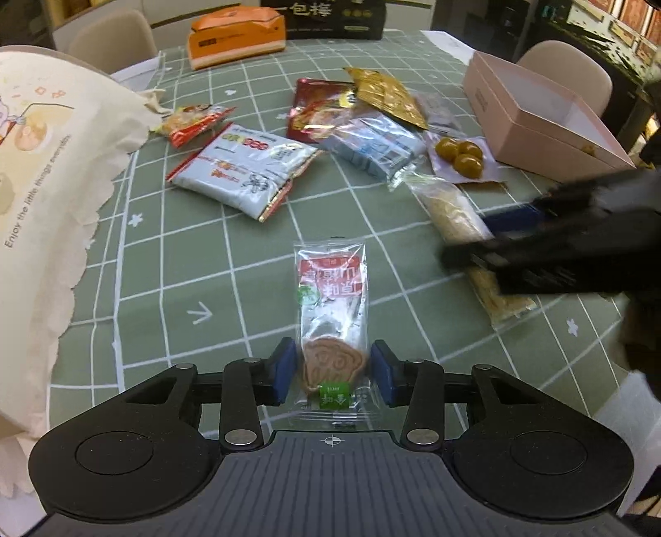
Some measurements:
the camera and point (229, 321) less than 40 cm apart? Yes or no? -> Yes
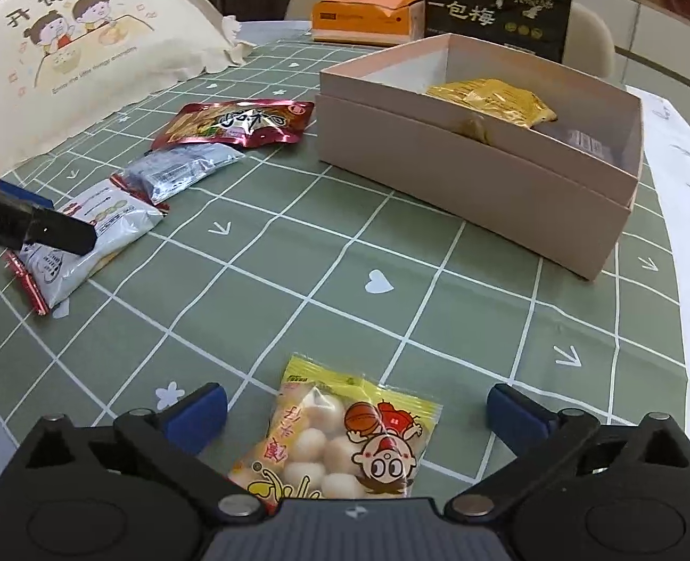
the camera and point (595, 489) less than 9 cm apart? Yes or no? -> Yes
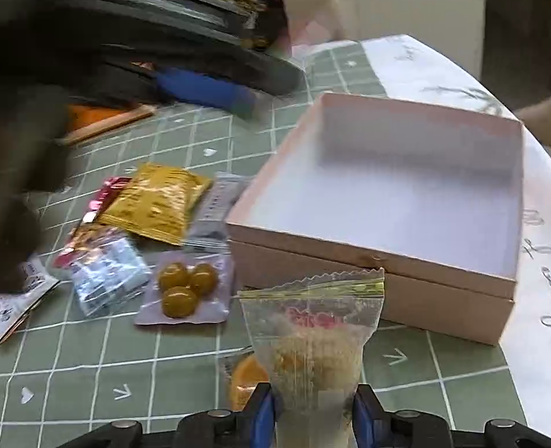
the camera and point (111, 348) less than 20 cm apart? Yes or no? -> No
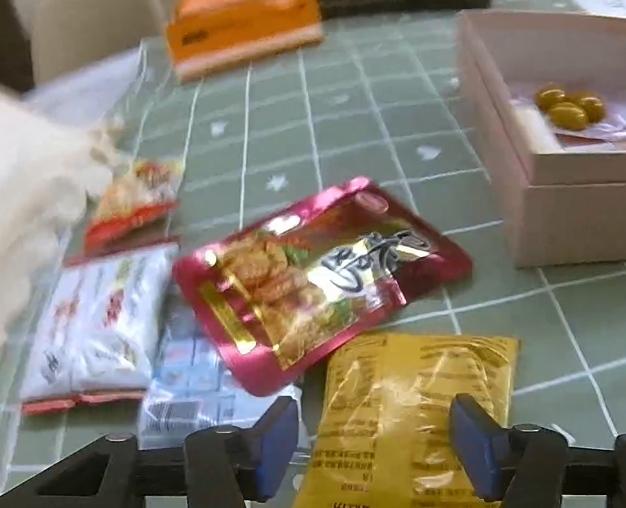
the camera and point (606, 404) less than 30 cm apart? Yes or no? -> Yes
